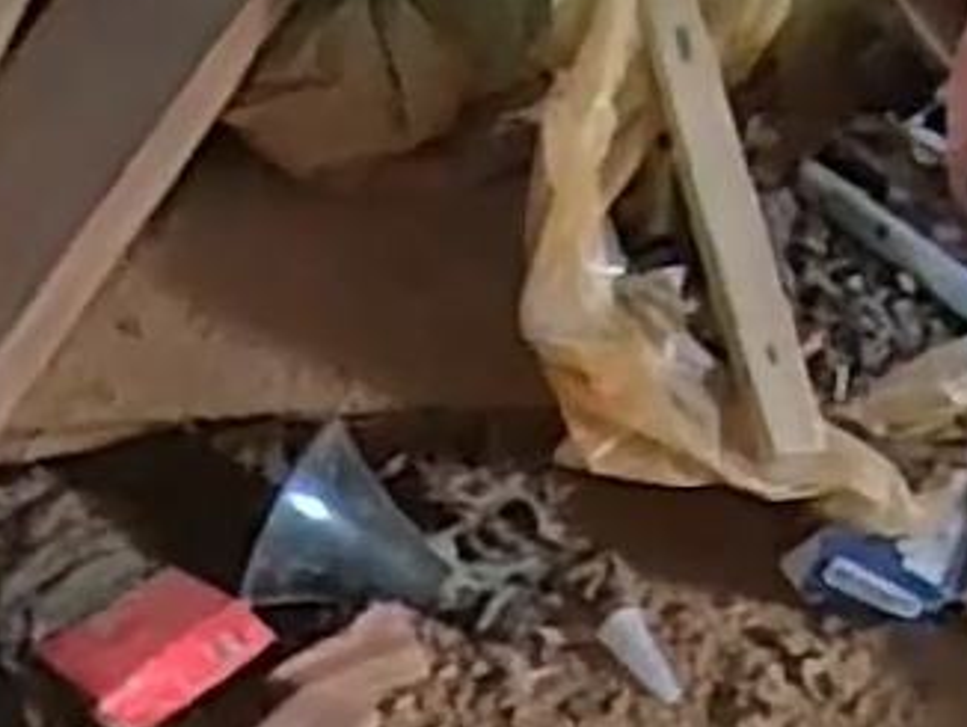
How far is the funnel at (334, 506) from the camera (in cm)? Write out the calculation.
Edges: (242, 575), (450, 573)
True span ~ 6.8 cm
Span in pixels = sqrt((450 - 242)**2 + (575 - 573)**2) = 208 px
Focal length ~ 1890 px
Distance from the camera = focal length * true span / span in pixels = 1890 * 6.8 / 208 = 61.8 cm
